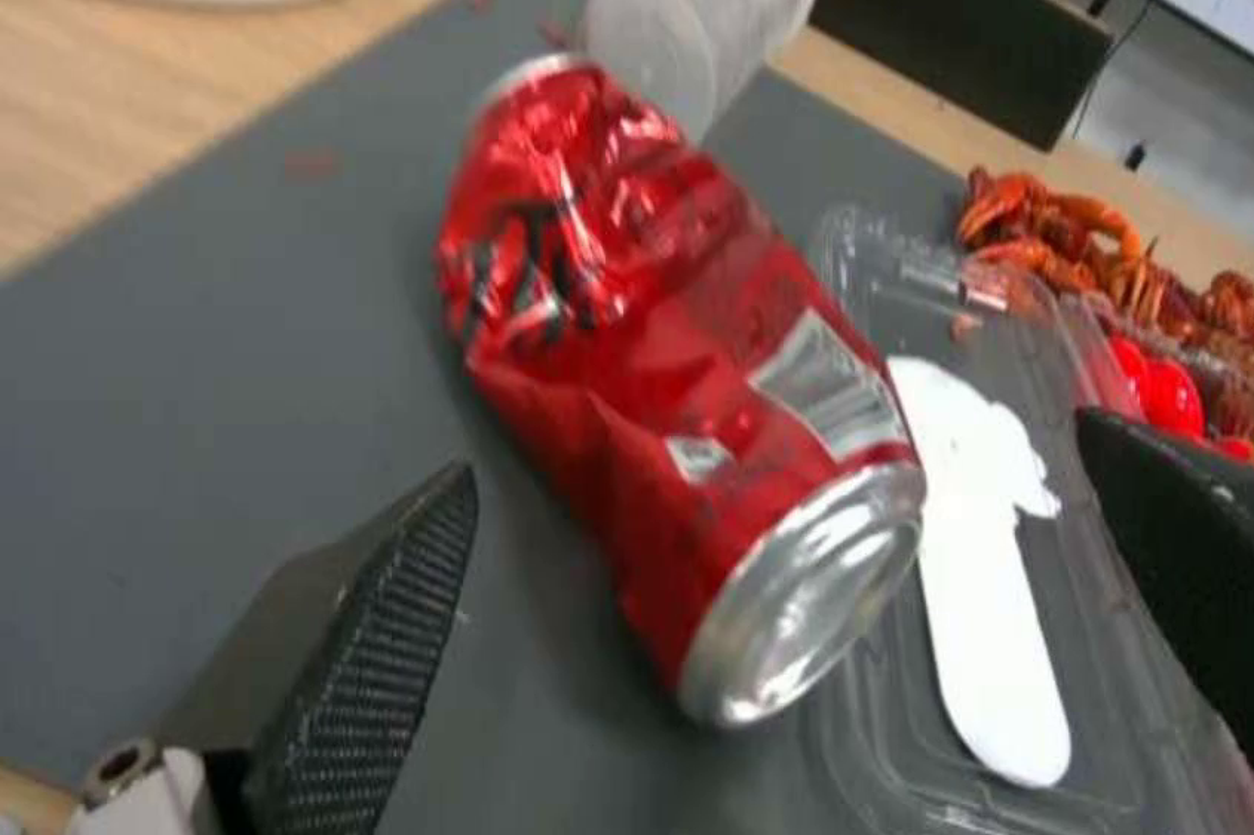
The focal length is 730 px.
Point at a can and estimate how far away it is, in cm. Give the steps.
Position in the image: (667, 375)
Endpoints: (534, 463), (818, 282)
Apparent size = √((818 − 534)² + (463 − 282)²) = 337 px
Real size ≈ 7.1 cm
Distance from the camera = focal length × real size ÷ apparent size = 730 × 7.1 ÷ 337 = 15.4 cm
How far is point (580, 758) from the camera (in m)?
0.136
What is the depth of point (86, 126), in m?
0.196
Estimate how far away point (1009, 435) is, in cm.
25.3
